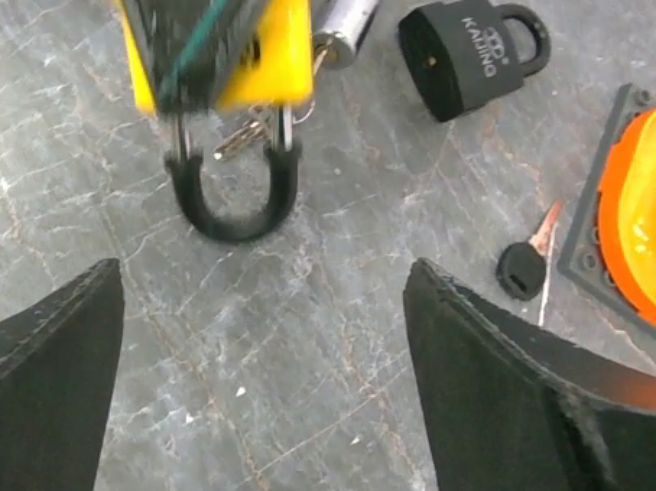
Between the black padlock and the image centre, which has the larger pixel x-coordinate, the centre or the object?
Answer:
The object.
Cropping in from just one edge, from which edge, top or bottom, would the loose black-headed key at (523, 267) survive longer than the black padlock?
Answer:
Top.
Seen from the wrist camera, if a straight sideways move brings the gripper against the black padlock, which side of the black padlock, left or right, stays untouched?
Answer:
Right.
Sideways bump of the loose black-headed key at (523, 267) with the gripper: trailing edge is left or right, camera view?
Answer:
Left.
